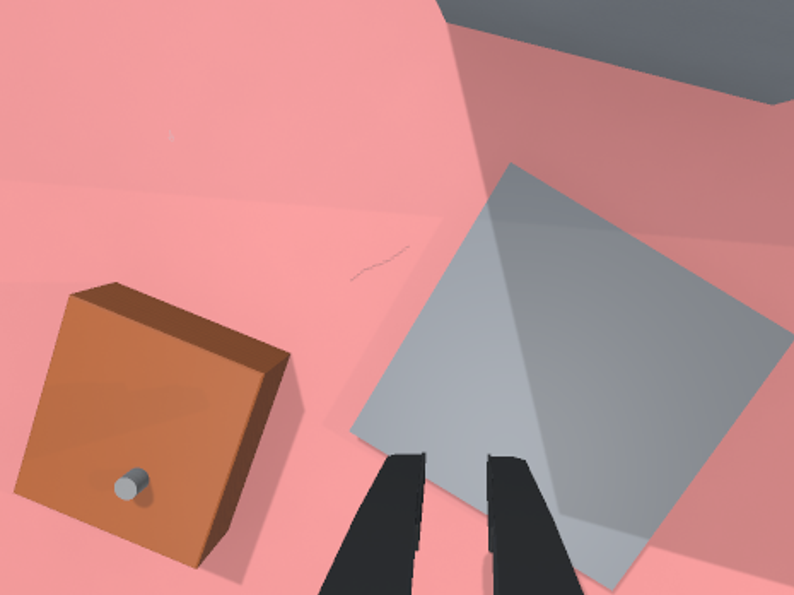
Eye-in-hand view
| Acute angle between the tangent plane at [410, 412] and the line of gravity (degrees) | 90 |
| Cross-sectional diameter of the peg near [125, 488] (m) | 0.006 |
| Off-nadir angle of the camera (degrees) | 15 |
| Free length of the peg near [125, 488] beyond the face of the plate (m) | 0.006 |
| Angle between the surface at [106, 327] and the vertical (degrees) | 90 |
